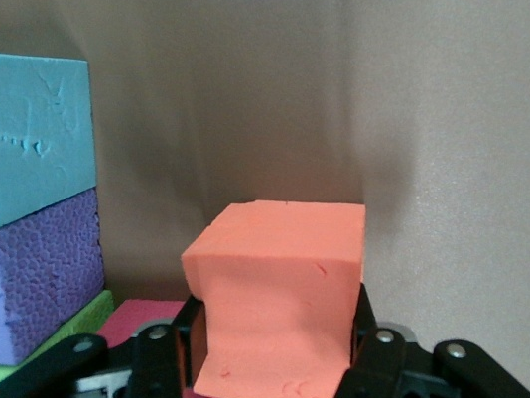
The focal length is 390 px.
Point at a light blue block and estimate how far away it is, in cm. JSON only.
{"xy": [39, 128], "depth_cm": 15.2}
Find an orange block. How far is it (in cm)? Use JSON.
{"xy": [275, 267], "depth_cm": 12.7}
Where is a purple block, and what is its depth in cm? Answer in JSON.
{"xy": [43, 258], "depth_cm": 15.9}
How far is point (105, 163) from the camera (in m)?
0.188
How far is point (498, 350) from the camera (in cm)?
18.5
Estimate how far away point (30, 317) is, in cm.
15.4
